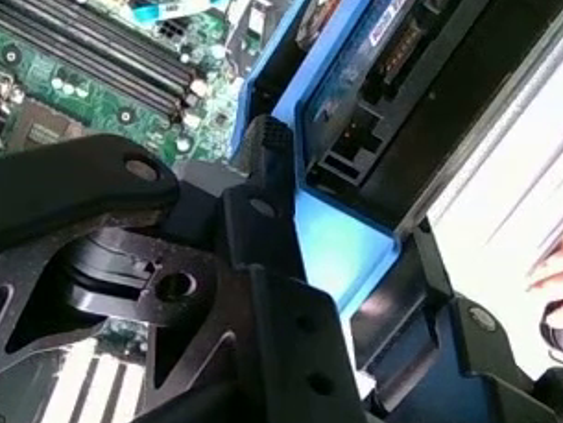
Operator: How far does the spot at (554, 338) lie from the point of view of this shot?
A: 20.3 inches B: 34.0 inches
Robot: A
Operator: does the spot at (499, 176) exceed 31 inches in distance from the camera
A: Yes B: No
Robot: B
Operator: 1 inch — is the spot at (327, 398) closer than that to the camera?
A: No B: Yes
Robot: A
Operator: Measure the straight-line distance from the spot at (554, 338) to the spot at (327, 398).
A: 18.8 inches B: 11.0 inches
Robot: A
Operator: How far back from the lens is the spot at (93, 32)?
A: 16.7 inches B: 7.8 inches
Robot: A
Operator: Depth-wise, which is further back, the spot at (126, 174) or the spot at (499, 167)?
A: the spot at (126, 174) B: the spot at (499, 167)
Robot: B
Operator: From the camera, how far is the spot at (34, 139)?
A: 28.2 inches B: 18.1 inches
Robot: B
